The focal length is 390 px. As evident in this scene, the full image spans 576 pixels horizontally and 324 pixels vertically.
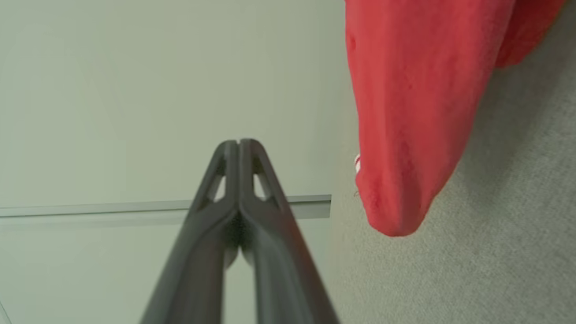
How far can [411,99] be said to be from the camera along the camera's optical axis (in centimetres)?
14.9

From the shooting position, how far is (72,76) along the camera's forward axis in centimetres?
42.9

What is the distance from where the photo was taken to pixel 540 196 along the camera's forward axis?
0.507 ft

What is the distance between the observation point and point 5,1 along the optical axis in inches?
14.27

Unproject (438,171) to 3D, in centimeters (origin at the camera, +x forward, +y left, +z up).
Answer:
(16.4, -5.8, -0.3)

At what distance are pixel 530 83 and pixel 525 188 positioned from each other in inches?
1.56

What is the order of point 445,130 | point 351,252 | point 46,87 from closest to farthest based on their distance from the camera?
point 445,130
point 351,252
point 46,87

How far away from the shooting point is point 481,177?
0.595ft

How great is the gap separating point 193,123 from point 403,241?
33.8cm

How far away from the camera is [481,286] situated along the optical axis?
0.193 m

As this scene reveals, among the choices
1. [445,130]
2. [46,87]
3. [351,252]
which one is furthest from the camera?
[46,87]

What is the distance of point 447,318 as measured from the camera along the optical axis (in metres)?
0.220

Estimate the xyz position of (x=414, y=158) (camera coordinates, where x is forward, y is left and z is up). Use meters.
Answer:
(0.161, -0.048, 0.002)

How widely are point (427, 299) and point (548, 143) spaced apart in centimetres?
12.1

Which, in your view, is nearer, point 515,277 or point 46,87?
point 515,277

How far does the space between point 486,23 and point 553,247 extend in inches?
3.27

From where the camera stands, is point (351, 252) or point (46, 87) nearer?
point (351, 252)

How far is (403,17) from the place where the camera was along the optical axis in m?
0.137

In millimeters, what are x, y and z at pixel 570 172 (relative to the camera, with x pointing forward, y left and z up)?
(142, -92, -3)

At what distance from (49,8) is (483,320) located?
455 mm

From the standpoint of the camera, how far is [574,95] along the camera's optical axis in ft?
0.444
